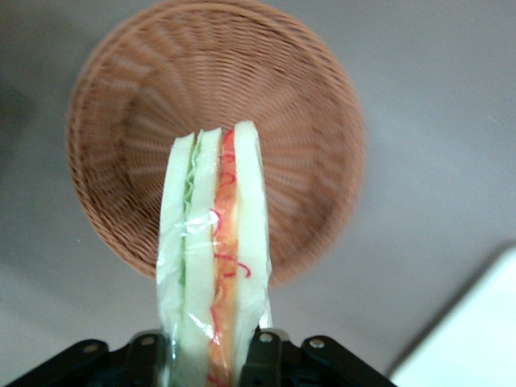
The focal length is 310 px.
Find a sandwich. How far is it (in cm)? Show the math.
Pixel: (214, 261)
Opposite edges: (158, 253), (268, 253)
Apparent size = 268 − 158 = 110 px
Physical size ≈ 4.5 cm
Distance from the camera = focal length × physical size ÷ apparent size = 310 × 4.5 ÷ 110 = 12.7 cm
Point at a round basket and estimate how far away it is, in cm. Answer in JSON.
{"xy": [189, 66], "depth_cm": 32.0}
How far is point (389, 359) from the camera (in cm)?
41.9
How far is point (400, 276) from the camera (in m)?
0.39
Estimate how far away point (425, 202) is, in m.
0.36
